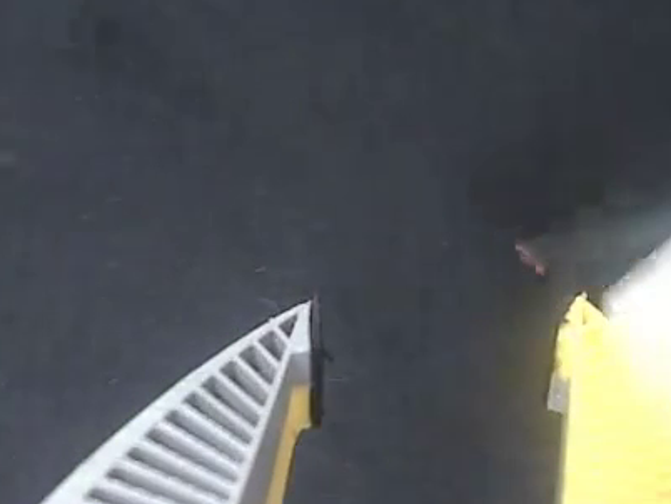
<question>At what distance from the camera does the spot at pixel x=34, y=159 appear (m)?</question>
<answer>I'd say 0.188 metres.</answer>
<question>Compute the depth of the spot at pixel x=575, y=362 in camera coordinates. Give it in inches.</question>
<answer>Its depth is about 4.3 inches.</answer>
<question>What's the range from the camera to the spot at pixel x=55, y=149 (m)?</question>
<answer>0.186 metres or so.</answer>
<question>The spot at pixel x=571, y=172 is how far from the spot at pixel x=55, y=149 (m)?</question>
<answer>Around 0.120 metres.</answer>
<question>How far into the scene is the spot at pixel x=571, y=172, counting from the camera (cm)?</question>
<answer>Its depth is about 15.2 centimetres.</answer>
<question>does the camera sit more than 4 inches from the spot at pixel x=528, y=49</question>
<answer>yes</answer>
